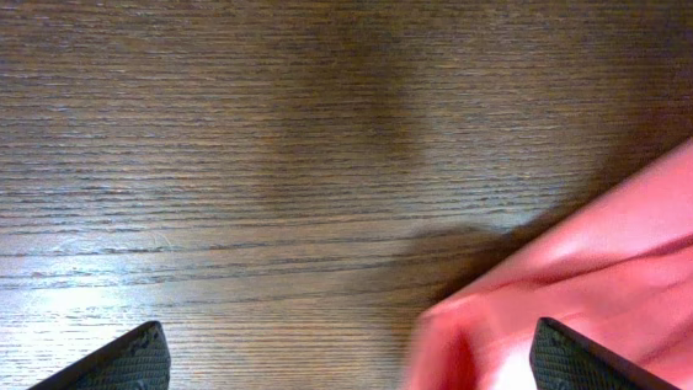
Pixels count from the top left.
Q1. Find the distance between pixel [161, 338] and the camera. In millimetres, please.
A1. About 94 mm from the camera.

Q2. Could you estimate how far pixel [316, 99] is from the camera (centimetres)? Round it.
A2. Approximately 11 cm.

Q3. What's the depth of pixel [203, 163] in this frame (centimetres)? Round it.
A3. Its depth is about 11 cm.

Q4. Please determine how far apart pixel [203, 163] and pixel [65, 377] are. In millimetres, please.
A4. approx 62 mm

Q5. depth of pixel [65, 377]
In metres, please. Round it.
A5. Its depth is about 0.07 m.

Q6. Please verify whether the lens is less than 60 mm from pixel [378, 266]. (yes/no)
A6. no

